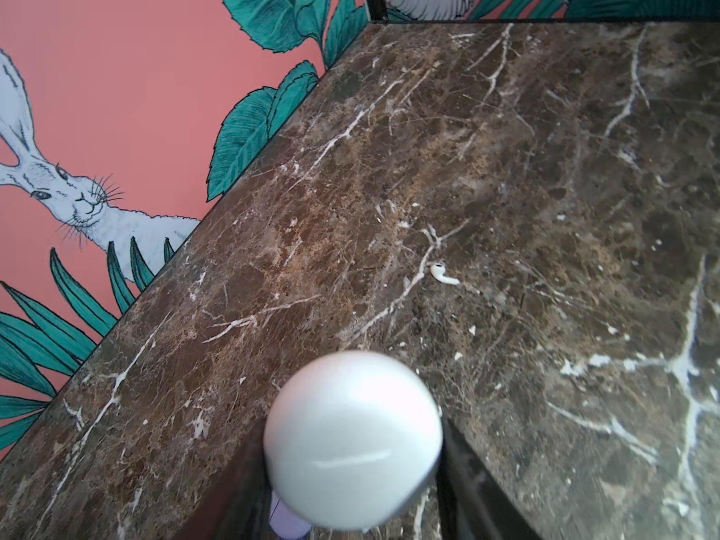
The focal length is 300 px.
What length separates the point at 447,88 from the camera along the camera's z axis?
469 mm

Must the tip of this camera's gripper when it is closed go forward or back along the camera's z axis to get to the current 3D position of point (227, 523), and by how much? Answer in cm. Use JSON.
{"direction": "back", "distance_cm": 2.9}

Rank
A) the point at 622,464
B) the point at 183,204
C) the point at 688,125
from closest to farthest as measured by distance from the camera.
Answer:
the point at 622,464 → the point at 688,125 → the point at 183,204

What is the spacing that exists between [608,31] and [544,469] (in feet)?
1.724

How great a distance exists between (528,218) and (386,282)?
170 mm

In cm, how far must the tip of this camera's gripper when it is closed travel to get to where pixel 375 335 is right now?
23.8

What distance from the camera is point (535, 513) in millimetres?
234

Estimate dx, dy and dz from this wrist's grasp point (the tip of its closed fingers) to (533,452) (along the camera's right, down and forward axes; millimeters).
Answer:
(141, 88, 154)

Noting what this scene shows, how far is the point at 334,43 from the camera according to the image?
638mm

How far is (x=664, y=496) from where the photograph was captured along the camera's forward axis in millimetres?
219

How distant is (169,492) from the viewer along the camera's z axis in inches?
12.79

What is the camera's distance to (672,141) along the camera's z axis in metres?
0.324

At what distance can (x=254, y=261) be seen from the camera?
43.4cm

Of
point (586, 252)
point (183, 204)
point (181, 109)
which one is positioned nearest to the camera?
point (586, 252)

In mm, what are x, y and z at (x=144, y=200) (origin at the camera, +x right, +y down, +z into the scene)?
(-341, -103, 468)

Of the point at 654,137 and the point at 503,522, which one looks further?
the point at 654,137

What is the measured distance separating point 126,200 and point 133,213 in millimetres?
21

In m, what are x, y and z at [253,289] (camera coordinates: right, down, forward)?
(-0.147, 0.023, 0.412)

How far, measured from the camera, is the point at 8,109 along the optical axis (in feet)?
1.084

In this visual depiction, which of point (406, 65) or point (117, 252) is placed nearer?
point (117, 252)

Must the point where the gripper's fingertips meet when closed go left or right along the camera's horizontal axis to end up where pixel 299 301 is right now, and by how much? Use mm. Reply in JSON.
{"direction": "left", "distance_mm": 73}

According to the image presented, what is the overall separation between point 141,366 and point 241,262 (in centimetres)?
18.7

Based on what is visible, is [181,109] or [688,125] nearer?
[688,125]

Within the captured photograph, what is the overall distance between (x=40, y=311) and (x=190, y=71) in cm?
39.3

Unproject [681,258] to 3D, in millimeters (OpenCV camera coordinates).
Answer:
(286, -10, 276)

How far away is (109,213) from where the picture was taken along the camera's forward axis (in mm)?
439

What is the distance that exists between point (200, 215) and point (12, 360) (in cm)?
31.5
